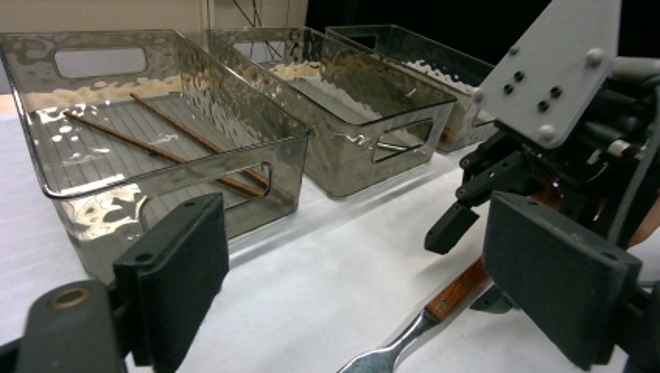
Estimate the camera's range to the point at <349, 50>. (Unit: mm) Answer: around 444 millimetres
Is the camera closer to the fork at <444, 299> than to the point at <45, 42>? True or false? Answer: true
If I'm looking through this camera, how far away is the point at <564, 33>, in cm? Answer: around 15 centimetres
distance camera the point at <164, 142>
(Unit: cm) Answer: around 33 centimetres
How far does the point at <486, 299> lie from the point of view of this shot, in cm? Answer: around 20 centimetres
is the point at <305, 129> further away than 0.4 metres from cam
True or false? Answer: false
